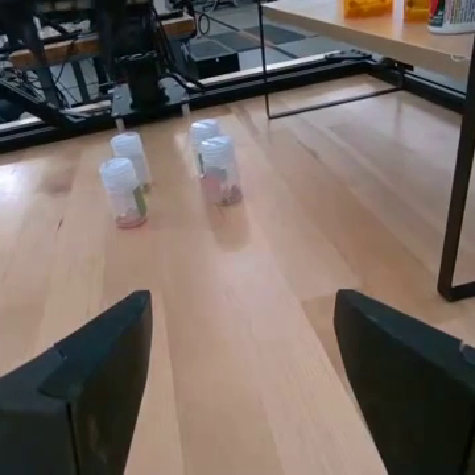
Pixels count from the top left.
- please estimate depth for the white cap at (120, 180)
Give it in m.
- around 0.395 meters
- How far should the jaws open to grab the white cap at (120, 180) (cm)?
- around 3.0 centimeters
